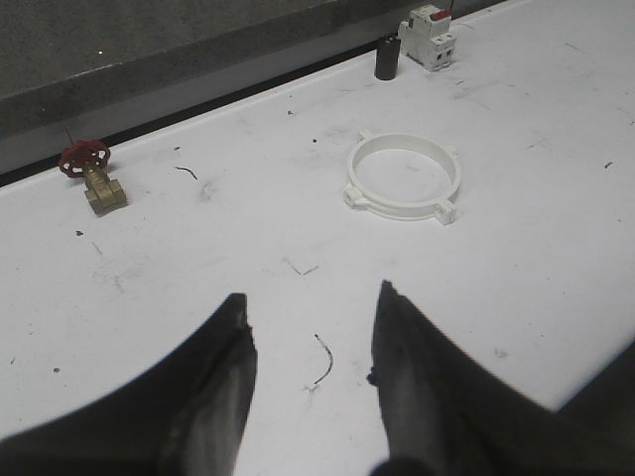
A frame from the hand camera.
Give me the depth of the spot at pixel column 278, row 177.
53.4 centimeters
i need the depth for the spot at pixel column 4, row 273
44.3 centimeters
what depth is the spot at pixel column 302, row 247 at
46.6 centimeters
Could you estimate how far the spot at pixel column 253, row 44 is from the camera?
58.7 centimeters
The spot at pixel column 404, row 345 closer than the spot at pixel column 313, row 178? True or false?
True
